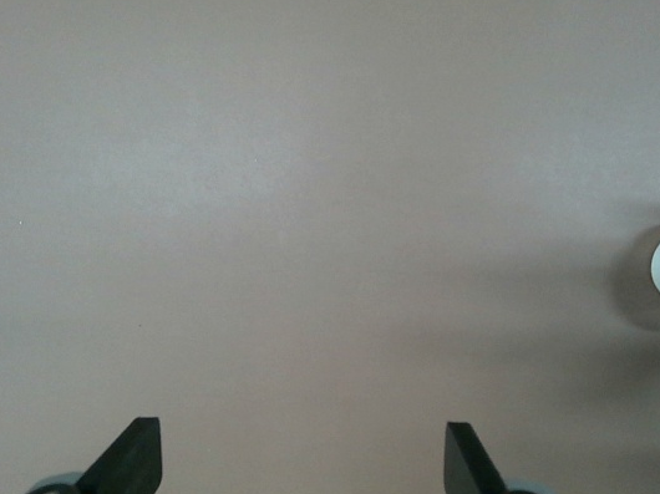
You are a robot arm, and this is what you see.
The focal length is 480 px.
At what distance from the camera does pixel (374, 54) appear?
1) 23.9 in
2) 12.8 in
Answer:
1) 23.9 in
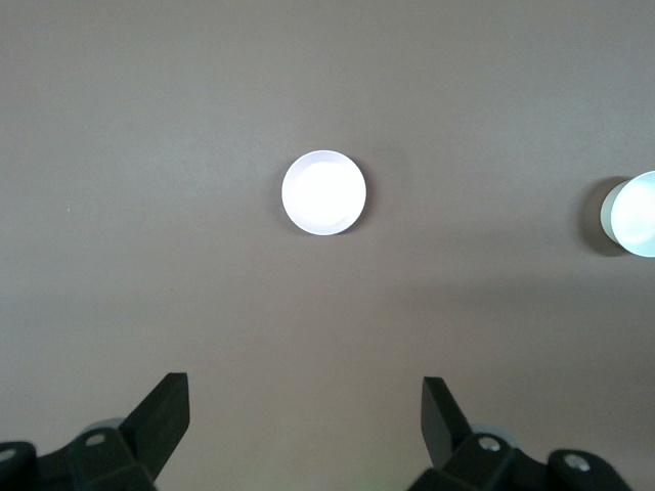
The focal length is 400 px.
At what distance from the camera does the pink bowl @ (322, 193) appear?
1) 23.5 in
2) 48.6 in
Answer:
1) 23.5 in
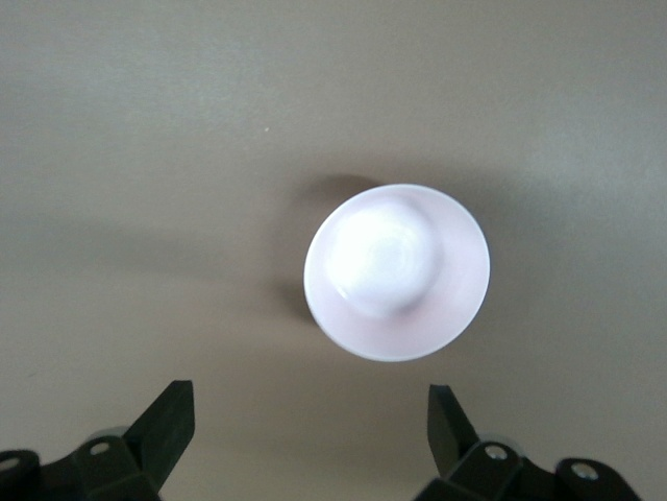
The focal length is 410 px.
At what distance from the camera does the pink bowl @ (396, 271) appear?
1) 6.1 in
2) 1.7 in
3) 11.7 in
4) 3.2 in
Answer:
3) 11.7 in
